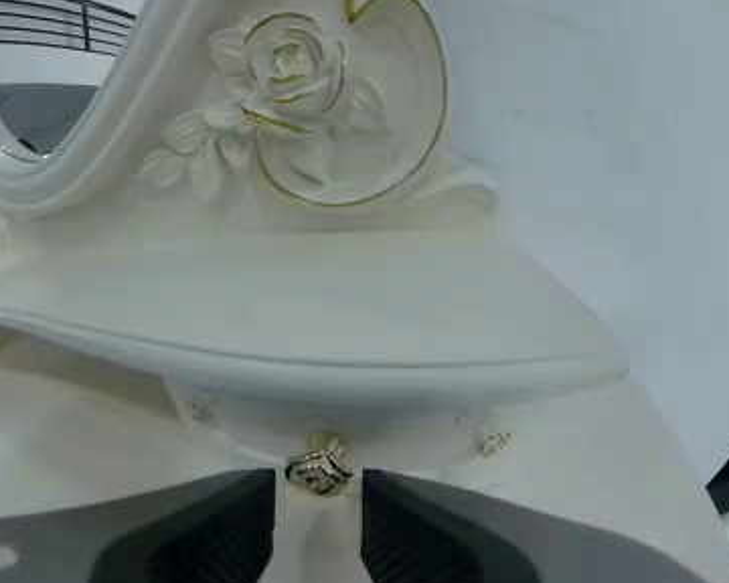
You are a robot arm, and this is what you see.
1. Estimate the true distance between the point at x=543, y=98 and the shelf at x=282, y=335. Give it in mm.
approximately 219 mm
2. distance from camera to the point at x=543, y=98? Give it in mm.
approximately 177 mm
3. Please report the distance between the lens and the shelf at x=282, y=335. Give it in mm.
approximately 94 mm
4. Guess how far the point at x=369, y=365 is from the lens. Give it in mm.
approximately 89 mm
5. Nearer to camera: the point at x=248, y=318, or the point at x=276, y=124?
the point at x=248, y=318
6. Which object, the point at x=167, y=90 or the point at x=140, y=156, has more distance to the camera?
the point at x=140, y=156
